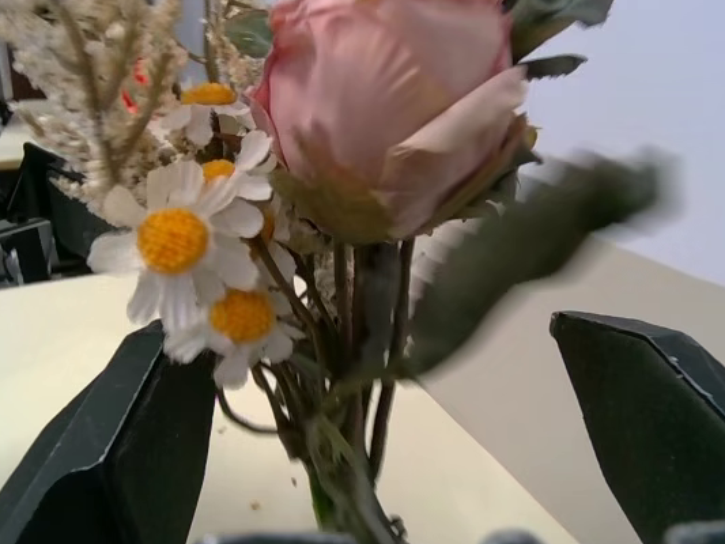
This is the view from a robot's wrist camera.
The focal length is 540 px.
> From the camera's viewpoint, is the point at x=234, y=68 closer in than the point at x=646, y=488?
No
> Compute the depth of the point at x=106, y=102 in camera coordinates. Report lengths in centimetres. Round it.
8
> distance from the point at x=158, y=161 to the point at x=234, y=68, in centimetres? Round it.
3
